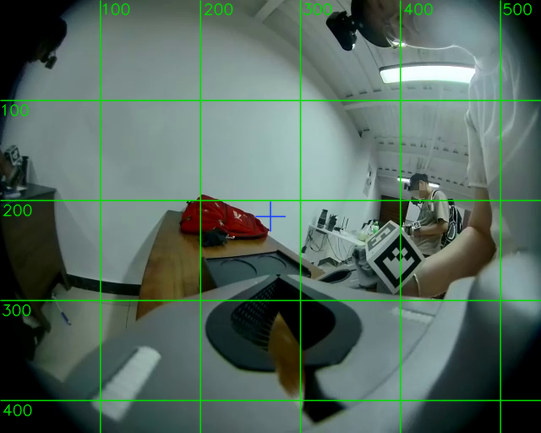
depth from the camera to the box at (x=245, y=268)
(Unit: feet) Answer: 0.9 ft
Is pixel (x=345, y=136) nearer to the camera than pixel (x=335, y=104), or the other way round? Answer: Pixel (x=335, y=104)
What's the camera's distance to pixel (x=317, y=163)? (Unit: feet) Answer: 4.7 ft
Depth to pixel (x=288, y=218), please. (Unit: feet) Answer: 4.5 ft
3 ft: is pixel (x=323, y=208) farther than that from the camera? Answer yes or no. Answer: Yes
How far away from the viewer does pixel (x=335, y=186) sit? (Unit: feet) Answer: 6.0 ft
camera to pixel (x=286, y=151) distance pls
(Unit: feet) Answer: 3.6 ft
